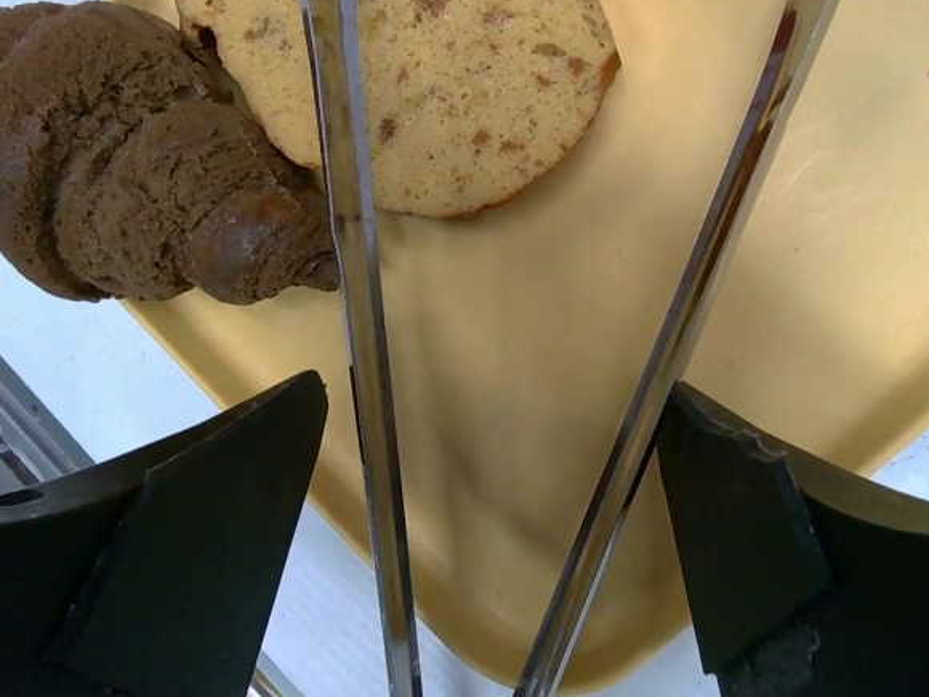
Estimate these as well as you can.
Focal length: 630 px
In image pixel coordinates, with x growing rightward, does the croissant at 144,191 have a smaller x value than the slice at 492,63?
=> Yes
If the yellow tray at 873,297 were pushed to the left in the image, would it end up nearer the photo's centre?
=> Yes
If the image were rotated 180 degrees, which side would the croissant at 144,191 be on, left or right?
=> Right
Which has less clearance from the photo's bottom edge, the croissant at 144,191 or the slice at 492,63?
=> The croissant
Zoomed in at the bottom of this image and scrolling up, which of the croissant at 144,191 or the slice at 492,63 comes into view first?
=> The croissant
